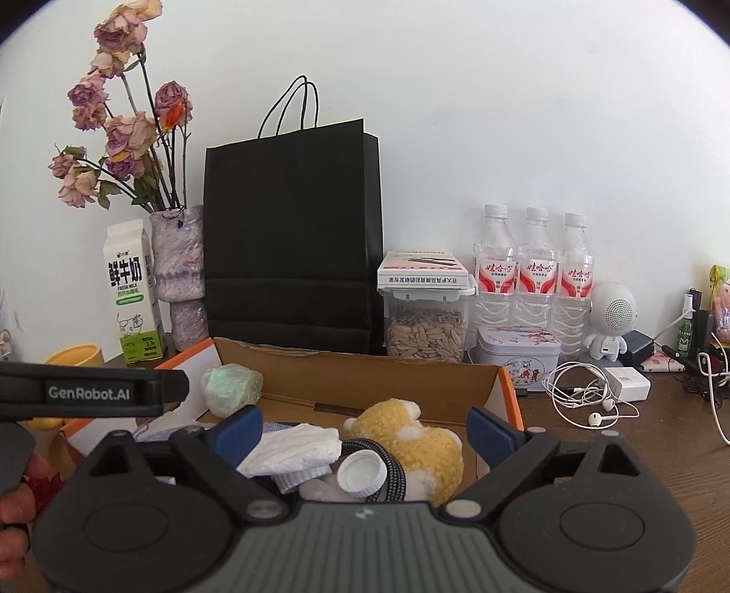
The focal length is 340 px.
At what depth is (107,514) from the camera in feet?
0.139

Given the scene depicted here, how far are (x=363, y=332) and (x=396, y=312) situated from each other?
52mm

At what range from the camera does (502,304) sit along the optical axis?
44.9 cm

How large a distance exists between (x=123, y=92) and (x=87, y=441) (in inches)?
31.66

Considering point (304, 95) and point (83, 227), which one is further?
point (83, 227)

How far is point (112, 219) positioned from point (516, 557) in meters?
0.902

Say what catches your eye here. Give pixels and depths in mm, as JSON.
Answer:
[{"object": "yellow plush toy", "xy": [424, 445], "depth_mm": 217}, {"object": "loose white cap", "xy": [363, 472], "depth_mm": 191}, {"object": "seed container", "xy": [424, 333], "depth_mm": 413}, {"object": "white tissue", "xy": [297, 449], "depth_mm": 185}]

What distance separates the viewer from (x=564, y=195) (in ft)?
1.383

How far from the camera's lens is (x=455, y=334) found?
0.406m

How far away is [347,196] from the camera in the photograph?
1.262 ft

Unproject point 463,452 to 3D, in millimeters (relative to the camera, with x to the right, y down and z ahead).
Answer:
(90, 114, 290)

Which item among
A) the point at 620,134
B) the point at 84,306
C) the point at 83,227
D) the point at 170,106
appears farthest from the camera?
the point at 84,306

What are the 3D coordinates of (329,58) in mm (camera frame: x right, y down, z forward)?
(-60, -447, 426)

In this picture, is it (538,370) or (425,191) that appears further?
(425,191)

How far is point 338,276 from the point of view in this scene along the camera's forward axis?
0.421m

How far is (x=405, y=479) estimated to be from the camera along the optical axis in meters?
0.193

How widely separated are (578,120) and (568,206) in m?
0.149

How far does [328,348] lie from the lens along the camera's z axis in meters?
0.454
